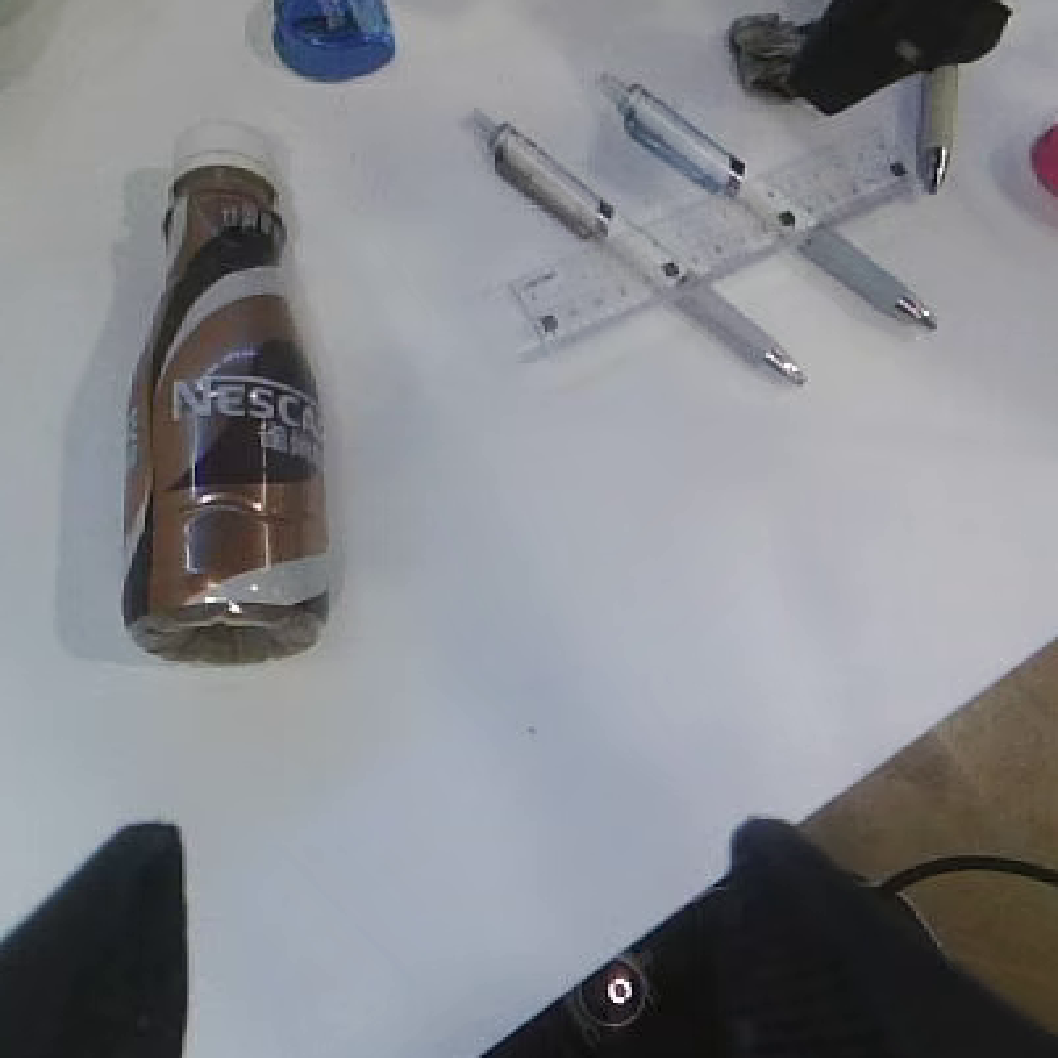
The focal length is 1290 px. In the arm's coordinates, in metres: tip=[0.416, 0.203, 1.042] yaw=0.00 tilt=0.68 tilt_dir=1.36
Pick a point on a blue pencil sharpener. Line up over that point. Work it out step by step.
Blue pencil sharpener: at (335, 35)
Spot straight below the gripper: (295, 945)
Offset right in the picture: about 0.002 m
Offset up in the picture: about 0.301 m
Picture right, in the arm's axes = (cos(yaw), sin(yaw)) = (cos(0.00), sin(0.00)) = (1.000, 0.000)
Picture up, in the arm's axes = (-sin(yaw), cos(yaw)) = (0.000, 1.000)
Move = offset right * picture right + offset up * picture up = 0.002 * (1.000, 0.000) + 0.301 * (0.000, 1.000) = (0.002, 0.301) m
New position = tip + move = (0.416, 0.203) + (0.002, 0.301) = (0.418, 0.504) m
Length of the move = sqrt(0.002^2 + 0.301^2) = 0.301 m
Lined up already (within 0.02 m)? 0.301 >= 0.02, so no
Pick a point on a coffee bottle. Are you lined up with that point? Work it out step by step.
Coffee bottle: at (230, 569)
Spot straight below the gripper: (295, 945)
Offset right in the picture: about -0.024 m
Offset up in the picture: about 0.095 m
Picture right, in the arm's axes = (cos(yaw), sin(yaw)) = (cos(0.00), sin(0.00)) = (1.000, 0.000)
Picture up, in the arm's axes = (-sin(yaw), cos(yaw)) = (0.000, 1.000)
Move = offset right * picture right + offset up * picture up = -0.024 * (1.000, 0.000) + 0.095 * (0.000, 1.000) = (-0.024, 0.095) m
New position = tip + move = (0.416, 0.203) + (-0.024, 0.095) = (0.392, 0.298) m
Length of the move = sqrt((-0.024)^2 + 0.095^2) = 0.098 m
Lined up (within 0.02 m)? 0.098 >= 0.02, so no
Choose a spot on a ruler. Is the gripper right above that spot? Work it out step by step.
Ruler: at (575, 298)
Spot straight below the gripper: (295, 945)
Offset right in the picture: about 0.087 m
Offset up in the picture: about 0.213 m
Picture right, in the arm's axes = (cos(yaw), sin(yaw)) = (cos(0.00), sin(0.00)) = (1.000, 0.000)
Picture up, in the arm's axes = (-sin(yaw), cos(yaw)) = (0.000, 1.000)
Move = offset right * picture right + offset up * picture up = 0.087 * (1.000, 0.000) + 0.213 * (0.000, 1.000) = (0.087, 0.213) m
New position = tip + move = (0.416, 0.203) + (0.087, 0.213) = (0.503, 0.416) m
Length of the move = sqrt(0.087^2 + 0.213^2) = 0.230 m
Lined up (within 0.02 m)? 0.230 >= 0.02, so no
